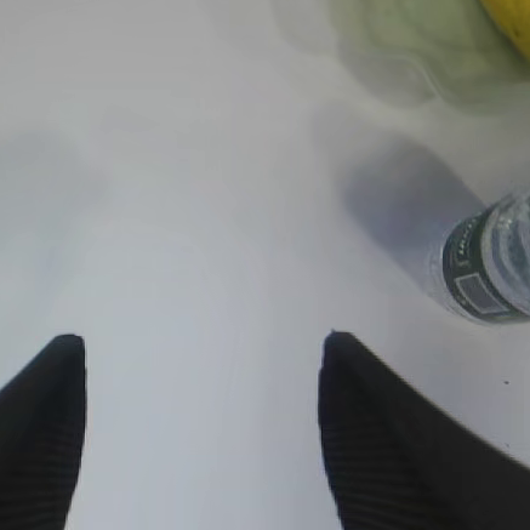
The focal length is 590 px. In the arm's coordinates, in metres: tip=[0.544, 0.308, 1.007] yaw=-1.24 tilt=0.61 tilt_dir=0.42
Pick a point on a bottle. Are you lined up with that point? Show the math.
Bottle: pixel (507, 263)
Where the gripper would land, going straight down: (217, 368)
Error right in the picture: about 0.121 m
Error up in the picture: about 0.045 m
Picture right, in the arm's axes = (cos(yaw), sin(yaw)) = (cos(-1.24), sin(-1.24)) = (0.325, -0.946)
Picture up, in the arm's axes = (-sin(yaw), cos(yaw)) = (0.946, 0.325)
Move = error right * picture right + error up * picture up = 0.121 * (0.325, -0.946) + 0.045 * (0.946, 0.325) = (0.082, -0.100) m
Goal = tip + move = (0.544, 0.308) + (0.082, -0.100) = (0.626, 0.208) m
Distance to move = sqrt(0.082^2 + (-0.100)^2) = 0.129 m
Lined up (within 0.02 m)? 0.129 >= 0.02, so no
